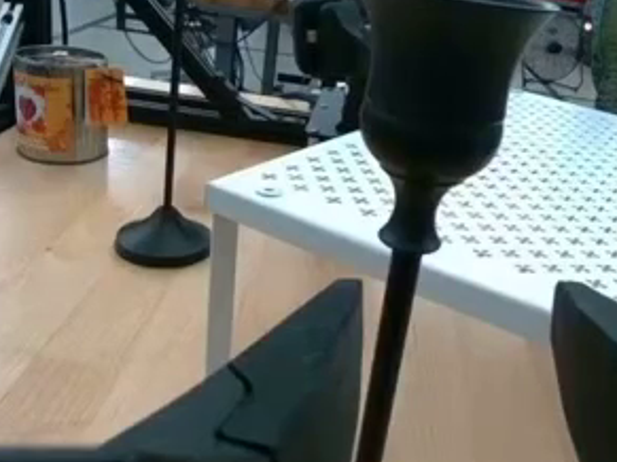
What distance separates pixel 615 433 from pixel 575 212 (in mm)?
223

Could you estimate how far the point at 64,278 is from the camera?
0.46 meters

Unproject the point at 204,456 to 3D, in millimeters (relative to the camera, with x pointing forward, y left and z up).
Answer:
(58, 8, -18)

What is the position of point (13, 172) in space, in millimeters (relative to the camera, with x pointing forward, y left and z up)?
(610, 243, 50)

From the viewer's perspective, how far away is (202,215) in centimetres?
56.9

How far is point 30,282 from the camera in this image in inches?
17.86

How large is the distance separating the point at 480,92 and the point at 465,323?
378 millimetres

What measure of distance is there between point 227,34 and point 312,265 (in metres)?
1.62

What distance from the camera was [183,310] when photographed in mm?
440

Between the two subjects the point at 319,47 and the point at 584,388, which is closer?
the point at 584,388

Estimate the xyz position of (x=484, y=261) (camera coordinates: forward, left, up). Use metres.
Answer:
(0.233, -0.061, -0.011)

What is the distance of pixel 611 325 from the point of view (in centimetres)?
8.3

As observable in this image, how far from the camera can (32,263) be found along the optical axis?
0.48 m

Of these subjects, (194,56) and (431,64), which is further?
(194,56)

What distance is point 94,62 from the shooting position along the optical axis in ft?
2.03

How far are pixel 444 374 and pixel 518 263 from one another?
0.592 ft

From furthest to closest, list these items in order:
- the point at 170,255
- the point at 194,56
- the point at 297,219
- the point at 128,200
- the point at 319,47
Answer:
the point at 194,56 > the point at 128,200 > the point at 319,47 > the point at 170,255 > the point at 297,219

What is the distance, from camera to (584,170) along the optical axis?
13.44 inches

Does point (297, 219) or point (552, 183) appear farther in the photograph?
point (552, 183)

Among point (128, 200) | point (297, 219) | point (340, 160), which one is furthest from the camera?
point (128, 200)

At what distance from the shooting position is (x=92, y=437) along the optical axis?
0.34m

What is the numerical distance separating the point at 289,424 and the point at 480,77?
0.05m

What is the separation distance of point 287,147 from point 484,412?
1.424ft
